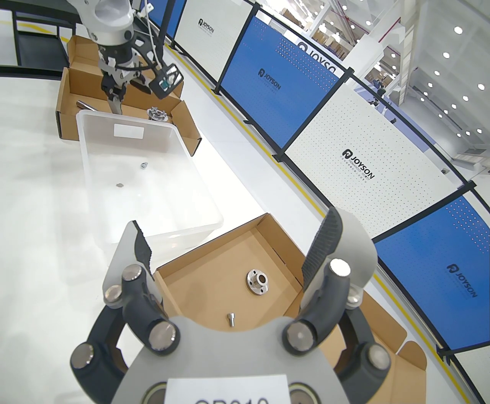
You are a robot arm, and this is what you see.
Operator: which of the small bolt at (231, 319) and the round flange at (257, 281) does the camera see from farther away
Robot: round flange
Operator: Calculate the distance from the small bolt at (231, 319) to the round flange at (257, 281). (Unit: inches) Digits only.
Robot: 3
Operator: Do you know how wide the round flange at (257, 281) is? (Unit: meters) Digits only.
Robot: 0.05
